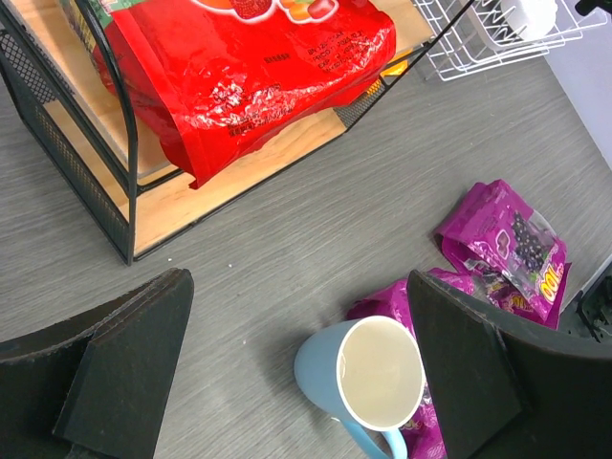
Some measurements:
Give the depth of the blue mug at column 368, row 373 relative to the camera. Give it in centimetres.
33.5 centimeters
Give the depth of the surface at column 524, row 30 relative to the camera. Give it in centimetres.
67.9 centimeters
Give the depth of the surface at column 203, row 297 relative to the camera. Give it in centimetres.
34.2 centimeters
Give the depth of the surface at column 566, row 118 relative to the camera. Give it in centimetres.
74.7 centimeters
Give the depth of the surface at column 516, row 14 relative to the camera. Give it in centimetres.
67.5 centimeters
